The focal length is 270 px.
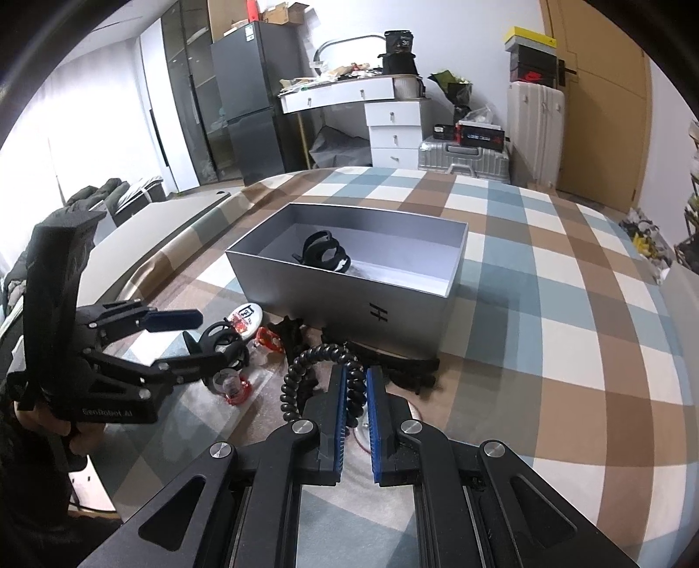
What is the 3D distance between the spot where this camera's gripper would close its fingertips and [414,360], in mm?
60

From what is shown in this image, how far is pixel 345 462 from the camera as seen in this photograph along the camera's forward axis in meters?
0.140

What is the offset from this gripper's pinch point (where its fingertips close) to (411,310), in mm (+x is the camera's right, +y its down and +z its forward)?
(31, -32, 28)

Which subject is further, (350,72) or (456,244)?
(350,72)

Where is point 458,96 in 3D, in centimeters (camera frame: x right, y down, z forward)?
(63.4, -130.3, 123.2)

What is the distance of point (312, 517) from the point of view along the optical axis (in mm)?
116

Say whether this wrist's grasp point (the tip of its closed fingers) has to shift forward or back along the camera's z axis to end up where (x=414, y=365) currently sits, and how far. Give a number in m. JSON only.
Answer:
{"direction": "forward", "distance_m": 0.044}

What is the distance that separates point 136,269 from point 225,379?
273 millimetres

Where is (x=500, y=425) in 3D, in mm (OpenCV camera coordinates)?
(92, 78, 142)

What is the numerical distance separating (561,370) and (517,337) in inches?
1.89

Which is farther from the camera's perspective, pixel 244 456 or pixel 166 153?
pixel 166 153

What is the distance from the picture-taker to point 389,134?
1413 mm

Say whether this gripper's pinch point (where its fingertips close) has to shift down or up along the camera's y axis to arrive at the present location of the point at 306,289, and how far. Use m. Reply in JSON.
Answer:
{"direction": "up", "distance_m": 0.047}

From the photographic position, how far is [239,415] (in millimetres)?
168

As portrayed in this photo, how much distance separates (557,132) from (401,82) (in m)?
0.917

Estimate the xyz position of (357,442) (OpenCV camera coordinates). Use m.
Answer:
(0.000, 0.085, 0.149)

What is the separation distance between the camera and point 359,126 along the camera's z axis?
5.954ft

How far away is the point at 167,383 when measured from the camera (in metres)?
0.129

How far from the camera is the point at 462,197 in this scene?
390 millimetres

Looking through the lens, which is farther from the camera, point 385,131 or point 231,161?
point 231,161

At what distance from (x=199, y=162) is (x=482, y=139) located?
2633 mm

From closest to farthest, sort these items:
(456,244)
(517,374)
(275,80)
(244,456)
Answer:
(244,456)
(517,374)
(456,244)
(275,80)

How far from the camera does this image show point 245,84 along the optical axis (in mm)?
1358

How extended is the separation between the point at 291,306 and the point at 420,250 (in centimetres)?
12.3

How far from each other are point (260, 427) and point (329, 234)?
16.9 cm

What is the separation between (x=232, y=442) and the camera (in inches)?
6.00

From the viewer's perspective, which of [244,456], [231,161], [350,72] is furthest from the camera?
[231,161]
